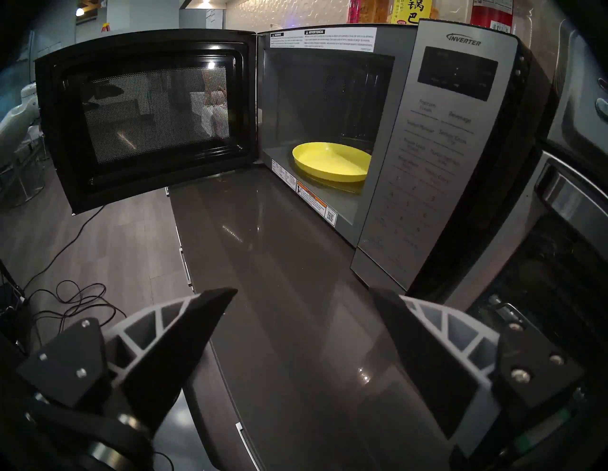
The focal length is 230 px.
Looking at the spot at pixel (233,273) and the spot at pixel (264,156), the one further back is the spot at pixel (264,156).
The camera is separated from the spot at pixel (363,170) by 0.496 m.
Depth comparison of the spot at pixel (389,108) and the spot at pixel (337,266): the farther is the spot at pixel (337,266).
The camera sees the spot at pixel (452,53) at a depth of 0.142 m.
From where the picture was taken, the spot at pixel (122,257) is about 1.407 m away.
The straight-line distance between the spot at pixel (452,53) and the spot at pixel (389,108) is 0.103 m.
